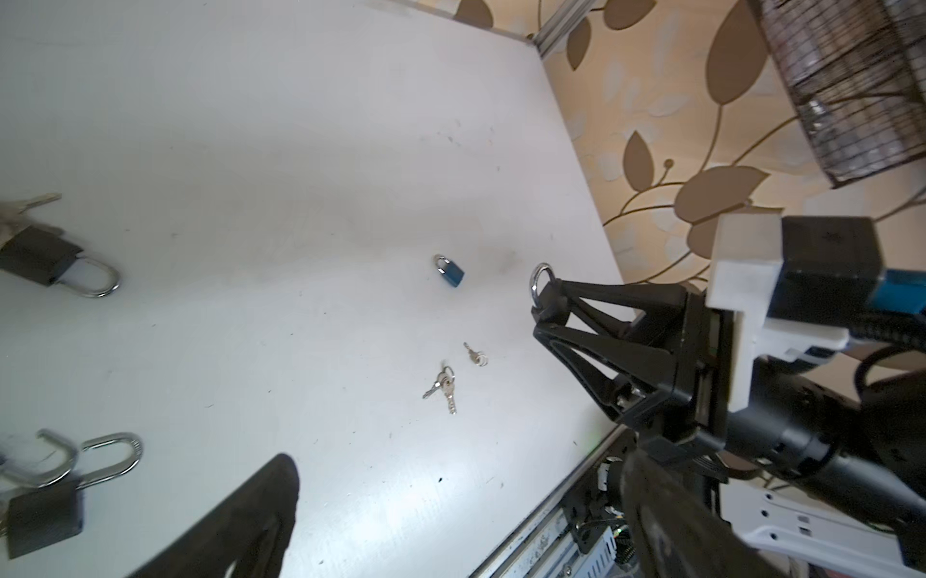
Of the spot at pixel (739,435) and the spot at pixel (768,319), the spot at pixel (739,435) is lower.
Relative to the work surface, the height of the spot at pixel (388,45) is 0.000 m.
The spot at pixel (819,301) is 0.319 m above the work surface.
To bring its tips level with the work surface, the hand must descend 0.255 m.
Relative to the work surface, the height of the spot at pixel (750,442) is 0.265 m.
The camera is 0.345 m above the work surface.
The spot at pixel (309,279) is 0.000 m above the work surface.
